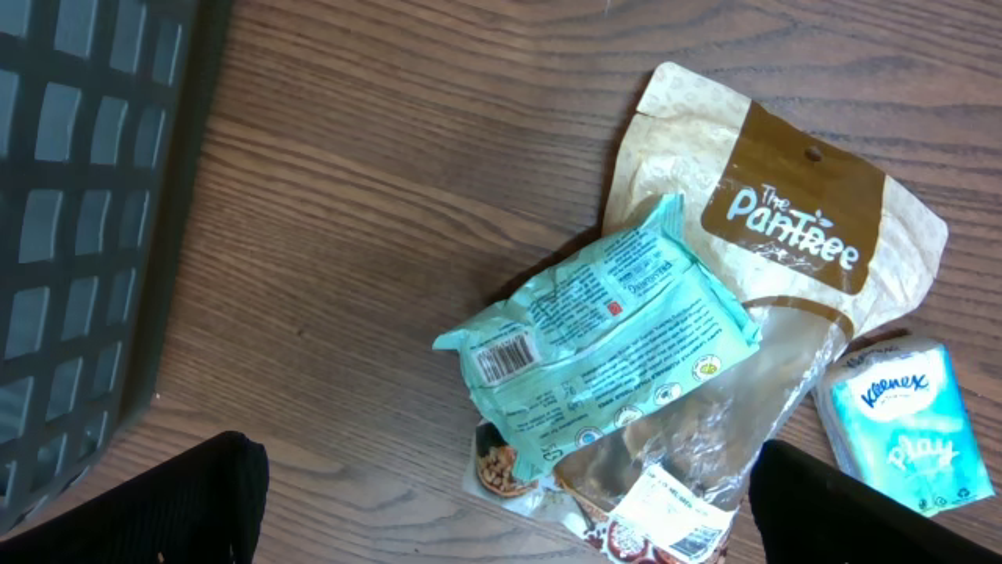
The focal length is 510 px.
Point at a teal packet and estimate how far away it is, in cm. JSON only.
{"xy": [623, 326], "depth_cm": 21.4}
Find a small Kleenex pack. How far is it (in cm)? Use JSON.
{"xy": [893, 412], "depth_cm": 22.1}
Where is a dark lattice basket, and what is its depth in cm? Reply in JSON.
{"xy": [105, 83], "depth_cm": 18.4}
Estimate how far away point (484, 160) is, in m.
0.254
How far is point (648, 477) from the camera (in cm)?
22.3
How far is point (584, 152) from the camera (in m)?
0.248
